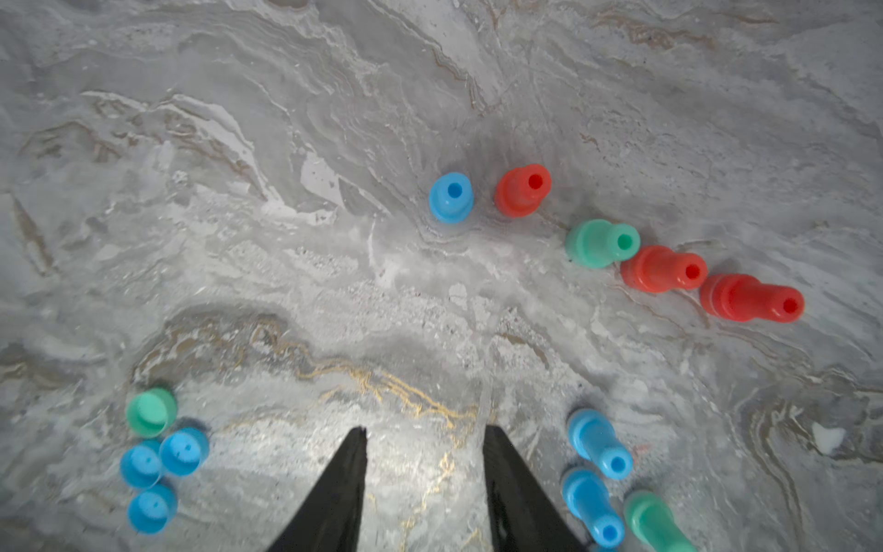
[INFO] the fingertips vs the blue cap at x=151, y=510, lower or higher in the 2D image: higher
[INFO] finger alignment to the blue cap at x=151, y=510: left 7 inches, down 5 inches
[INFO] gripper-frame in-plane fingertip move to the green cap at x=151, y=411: left 7 inches, down 3 inches
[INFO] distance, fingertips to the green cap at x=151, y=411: 8 inches
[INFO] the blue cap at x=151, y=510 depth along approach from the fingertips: 2 inches
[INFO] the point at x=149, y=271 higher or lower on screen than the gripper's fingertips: higher
